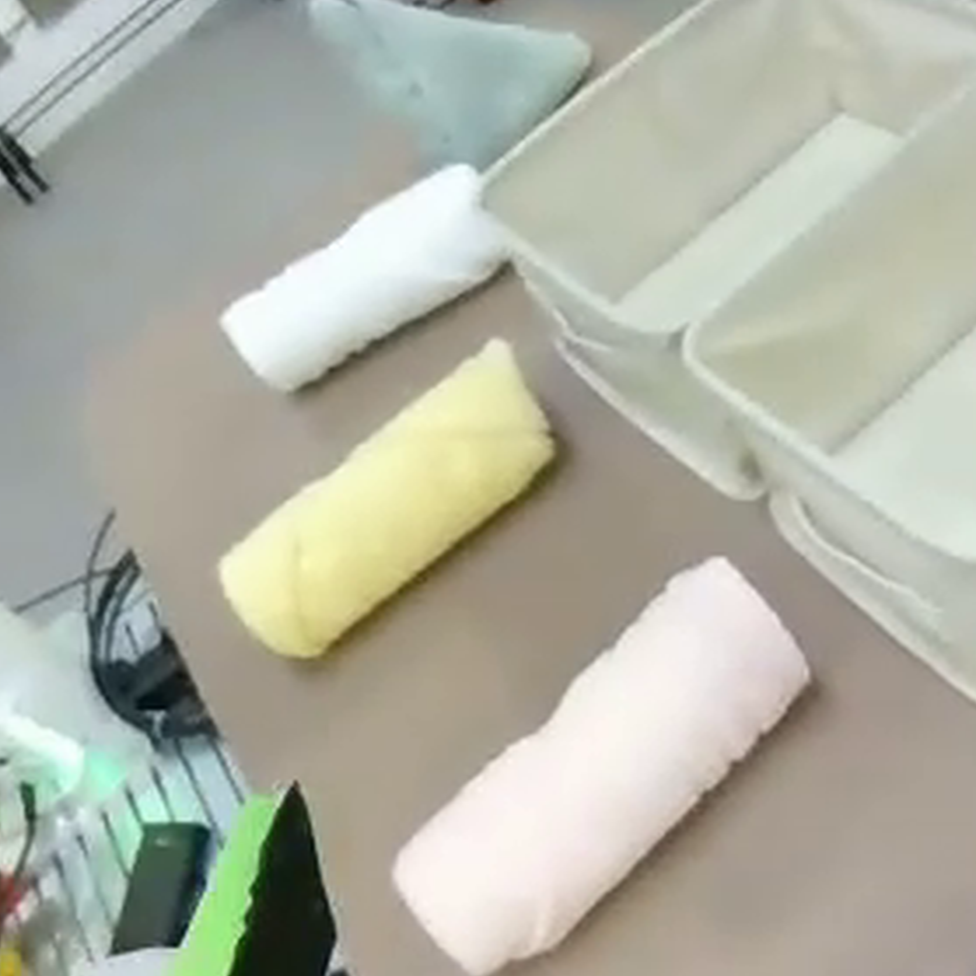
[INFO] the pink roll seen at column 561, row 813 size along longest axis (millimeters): 213
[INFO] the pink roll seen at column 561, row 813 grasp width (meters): 0.075
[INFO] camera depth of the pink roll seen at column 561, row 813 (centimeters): 55.4
